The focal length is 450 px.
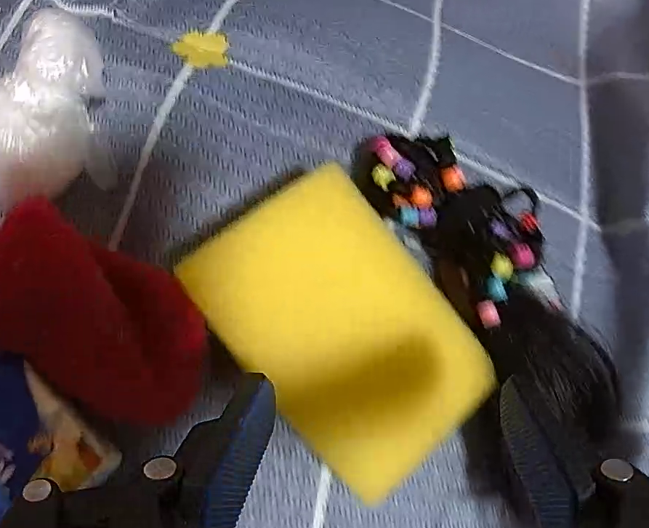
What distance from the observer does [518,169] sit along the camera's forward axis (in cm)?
20.8

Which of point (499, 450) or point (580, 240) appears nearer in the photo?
point (499, 450)

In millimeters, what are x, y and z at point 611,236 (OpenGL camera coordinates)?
(154, 15, -205)

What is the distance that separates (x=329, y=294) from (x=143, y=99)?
0.108 m

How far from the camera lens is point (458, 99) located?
0.209 metres

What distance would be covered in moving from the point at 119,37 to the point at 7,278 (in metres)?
0.114

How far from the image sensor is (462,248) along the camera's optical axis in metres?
0.170

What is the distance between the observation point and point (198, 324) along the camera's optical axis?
5.46 inches

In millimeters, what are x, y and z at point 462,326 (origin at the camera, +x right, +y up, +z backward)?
(48, -22, -151)

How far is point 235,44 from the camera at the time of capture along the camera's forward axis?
0.601ft

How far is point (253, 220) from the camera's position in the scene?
0.143 metres

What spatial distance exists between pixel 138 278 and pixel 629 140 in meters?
0.251

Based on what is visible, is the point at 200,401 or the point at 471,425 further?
the point at 471,425

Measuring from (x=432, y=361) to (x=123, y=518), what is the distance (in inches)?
4.30

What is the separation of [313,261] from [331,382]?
0.128 feet

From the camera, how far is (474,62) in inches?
8.75

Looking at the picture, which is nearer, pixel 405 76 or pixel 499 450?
pixel 499 450

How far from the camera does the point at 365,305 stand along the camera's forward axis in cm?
14.4

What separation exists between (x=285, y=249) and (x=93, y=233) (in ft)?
0.251

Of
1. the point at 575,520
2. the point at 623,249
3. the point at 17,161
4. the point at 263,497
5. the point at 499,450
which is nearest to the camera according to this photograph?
the point at 575,520

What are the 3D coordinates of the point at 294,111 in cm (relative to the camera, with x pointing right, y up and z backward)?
(-1.4, 6.5, -18.3)

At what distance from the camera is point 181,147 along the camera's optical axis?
0.542 ft

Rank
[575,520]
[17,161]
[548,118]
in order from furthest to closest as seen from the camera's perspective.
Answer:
[548,118] → [17,161] → [575,520]
